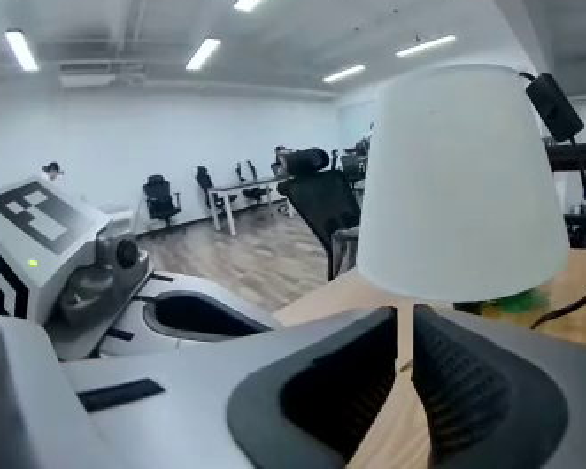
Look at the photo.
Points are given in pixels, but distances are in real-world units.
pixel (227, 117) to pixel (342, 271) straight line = 6.0 meters
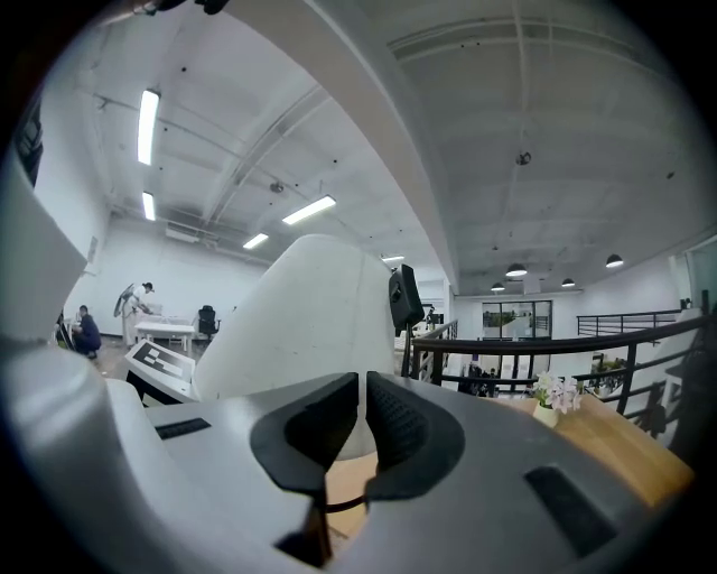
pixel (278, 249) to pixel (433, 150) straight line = 6.0 meters
